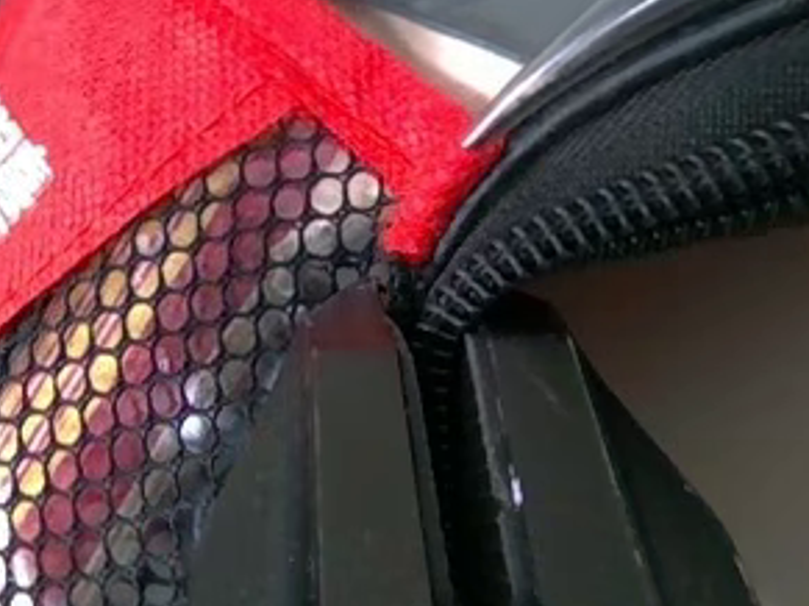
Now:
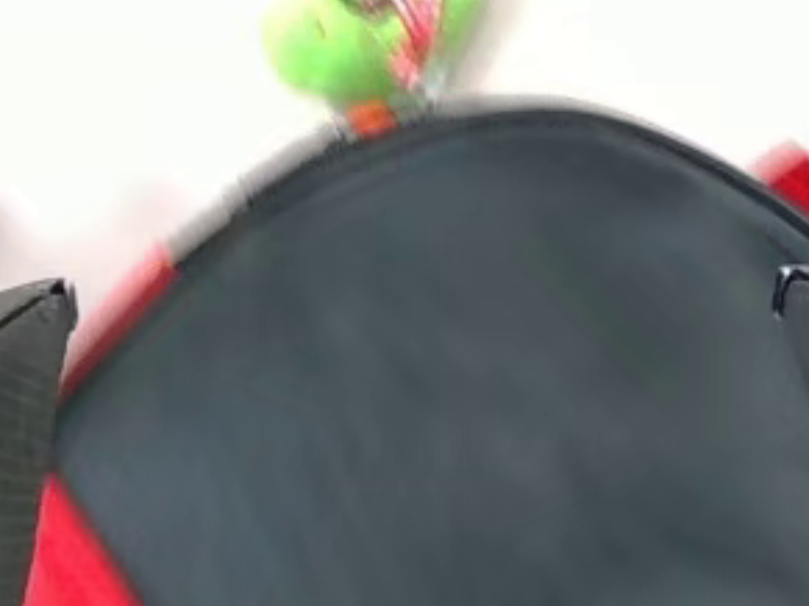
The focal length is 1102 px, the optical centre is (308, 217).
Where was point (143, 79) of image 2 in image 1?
out of view
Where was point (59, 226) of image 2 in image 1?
out of view
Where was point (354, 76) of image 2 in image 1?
out of view
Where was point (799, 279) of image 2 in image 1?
on the gripper
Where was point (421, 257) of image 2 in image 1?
out of view
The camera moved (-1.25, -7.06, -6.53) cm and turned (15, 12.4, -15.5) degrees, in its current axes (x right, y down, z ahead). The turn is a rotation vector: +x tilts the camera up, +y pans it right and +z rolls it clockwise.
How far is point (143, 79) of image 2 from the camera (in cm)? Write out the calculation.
Match in image 1: out of view, so can't triangulate
Depth ≈ 31.4 cm
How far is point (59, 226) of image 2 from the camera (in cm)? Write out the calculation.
Match in image 1: out of view, so can't triangulate
Depth ≈ 28.9 cm
